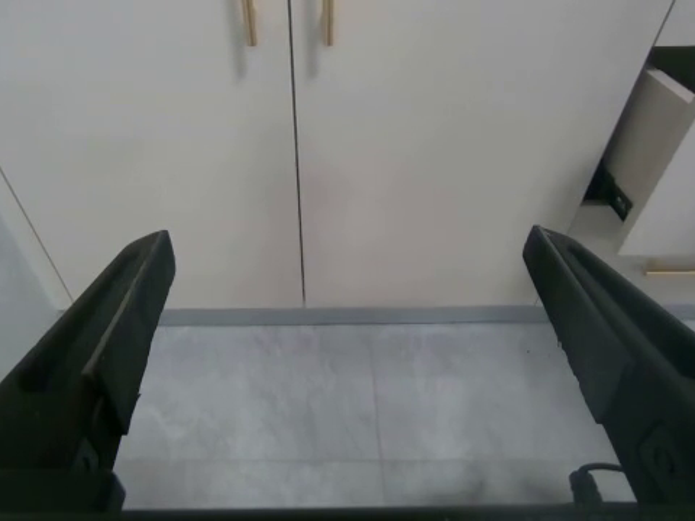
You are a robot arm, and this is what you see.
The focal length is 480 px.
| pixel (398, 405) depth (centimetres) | 85.6 |
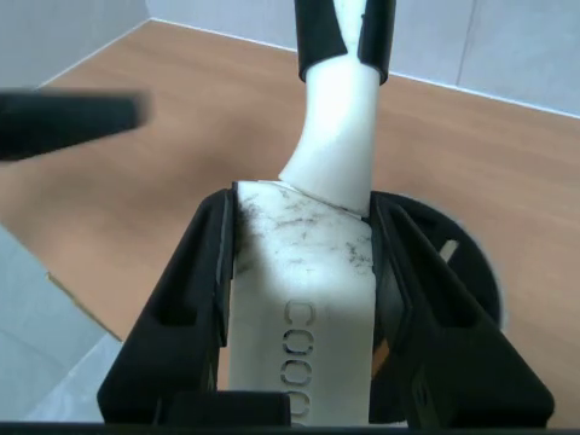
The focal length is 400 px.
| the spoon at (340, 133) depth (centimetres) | 12.1 |
